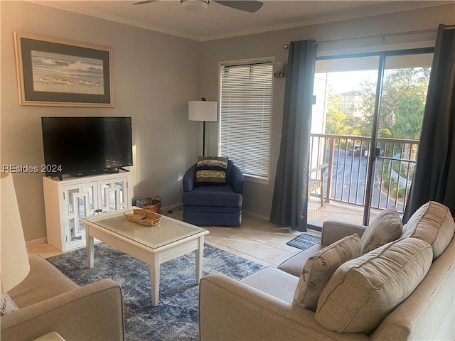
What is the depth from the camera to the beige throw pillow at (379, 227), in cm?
185.1
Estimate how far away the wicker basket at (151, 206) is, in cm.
450.0
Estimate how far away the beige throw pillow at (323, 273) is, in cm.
139.8
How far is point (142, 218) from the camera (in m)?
2.973
